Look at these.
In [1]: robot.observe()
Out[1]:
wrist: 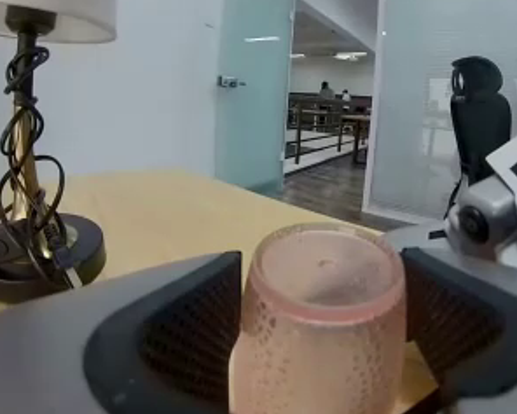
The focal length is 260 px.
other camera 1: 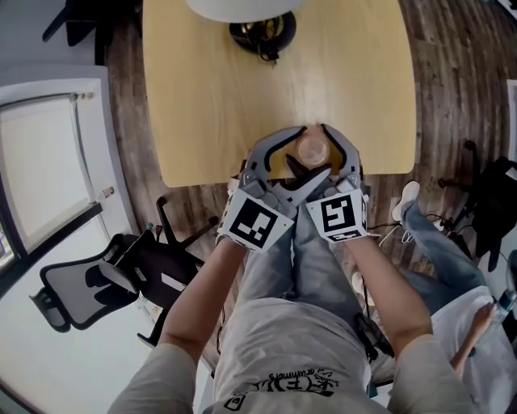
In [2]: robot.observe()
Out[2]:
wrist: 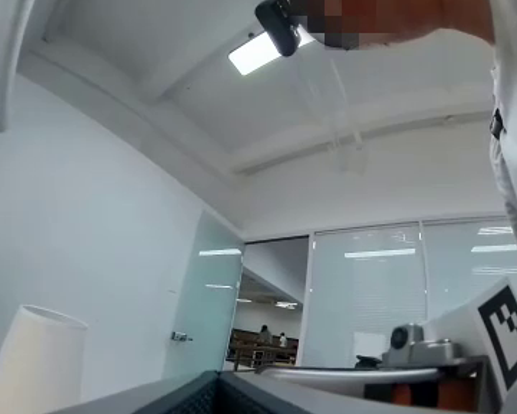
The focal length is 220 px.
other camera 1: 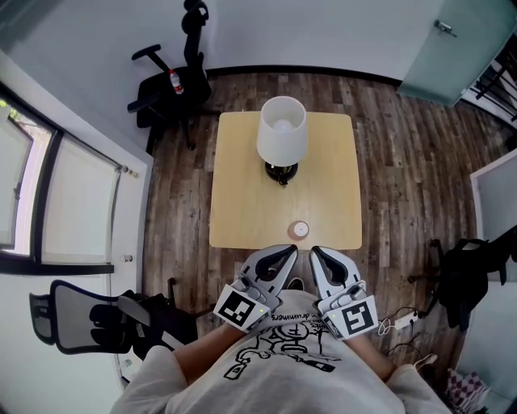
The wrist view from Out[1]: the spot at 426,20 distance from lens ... 4.4 ft
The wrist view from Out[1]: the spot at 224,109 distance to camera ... 6.1 ft
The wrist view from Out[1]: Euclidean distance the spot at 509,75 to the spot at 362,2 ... 7.9 ft
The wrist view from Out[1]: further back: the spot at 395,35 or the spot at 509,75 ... the spot at 395,35
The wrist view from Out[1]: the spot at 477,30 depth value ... 3.7 ft
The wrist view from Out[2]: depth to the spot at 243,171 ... 10.6 ft
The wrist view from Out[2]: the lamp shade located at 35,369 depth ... 0.4 ft
